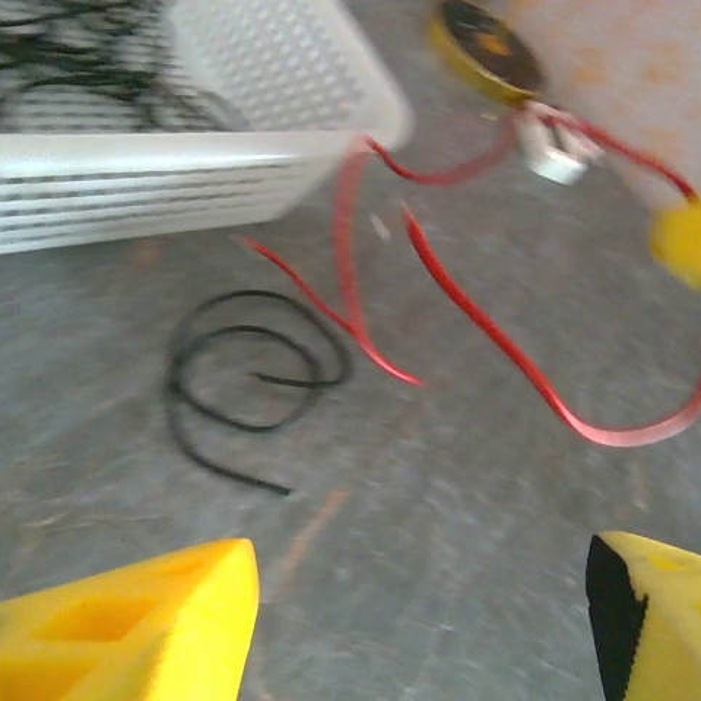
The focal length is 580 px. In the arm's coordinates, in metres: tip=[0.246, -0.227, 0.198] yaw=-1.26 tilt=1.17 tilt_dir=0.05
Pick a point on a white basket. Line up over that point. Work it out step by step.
White basket: at (291, 62)
Where the gripper would land: (181, 688)
Gap right in the picture: about -0.027 m, ignoring height (the point only appears right of the landing spot because of the viewpoint)
Gap up in the picture: about 0.321 m
Picture right, in the arm's axes = (cos(yaw), sin(yaw)) = (cos(-1.26), sin(-1.26)) = (0.306, -0.952)
Picture up, in the arm's axes = (-sin(yaw), cos(yaw)) = (0.952, 0.306)
Move = gap right * picture right + gap up * picture up = -0.027 * (0.306, -0.952) + 0.321 * (0.952, 0.306) = (0.297, 0.124) m
Goal = tip + move = (0.246, -0.227) + (0.297, 0.124) = (0.543, -0.103) m
Length of the move = sqrt(0.297^2 + 0.124^2) = 0.322 m
Lined up already (within 0.02 m)? 0.322 >= 0.02, so no
